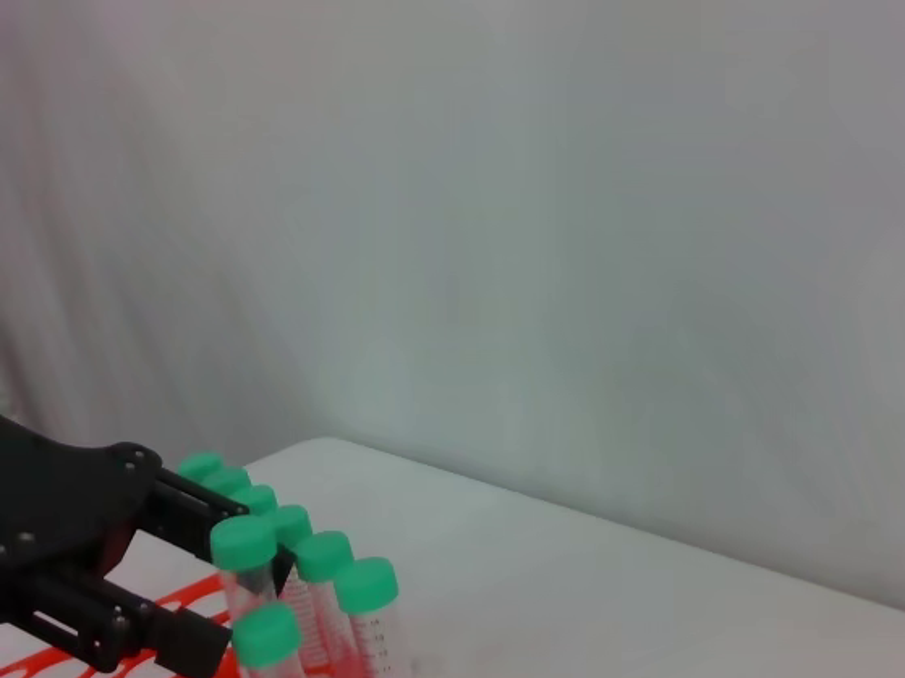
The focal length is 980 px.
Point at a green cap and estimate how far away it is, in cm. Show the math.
Position in the image: (368, 586)
Edges: (337, 593), (395, 577)
Apparent size = √((395 - 337)² + (593 - 577)²) = 60 px
Actual size ≈ 2.0 cm
Depth = focal length × actual size / apparent size = 980 × 2.0 / 60 = 32.7 cm
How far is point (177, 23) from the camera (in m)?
0.75
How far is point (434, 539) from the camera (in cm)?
61.7
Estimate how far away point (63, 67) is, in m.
0.92
